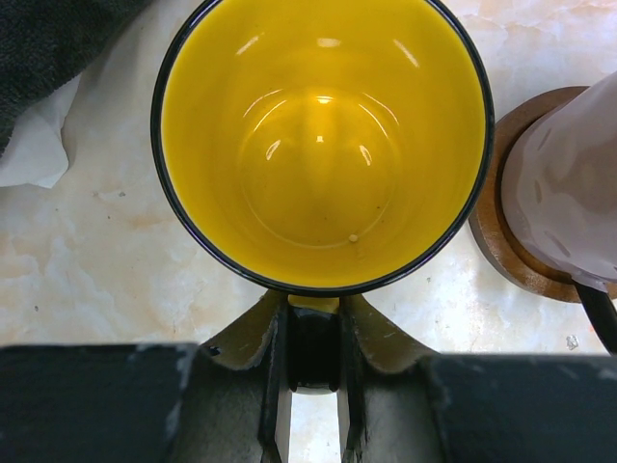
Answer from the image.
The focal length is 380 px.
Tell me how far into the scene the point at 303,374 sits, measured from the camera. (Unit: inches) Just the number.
4.4
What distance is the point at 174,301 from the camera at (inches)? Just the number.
7.8
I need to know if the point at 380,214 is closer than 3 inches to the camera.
no
